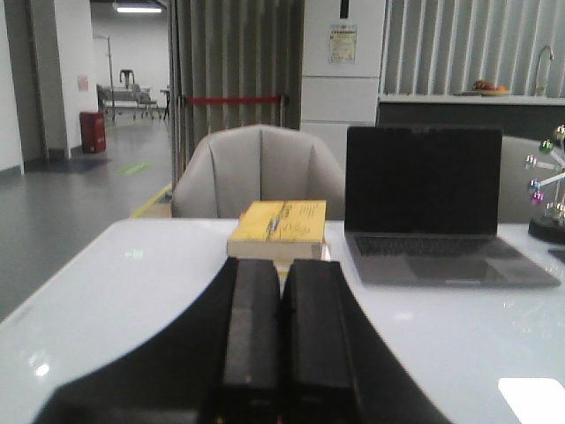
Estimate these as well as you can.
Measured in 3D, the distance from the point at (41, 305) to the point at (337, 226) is 55.1 centimeters.
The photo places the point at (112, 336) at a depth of 51.9 centimeters.
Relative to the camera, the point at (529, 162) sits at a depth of 86.0 centimeters.
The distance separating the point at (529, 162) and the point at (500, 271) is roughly 28.5 centimeters.
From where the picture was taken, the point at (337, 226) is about 91.0 centimeters away.
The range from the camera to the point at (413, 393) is 7.1 centimeters.
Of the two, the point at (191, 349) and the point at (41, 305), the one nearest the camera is the point at (191, 349).
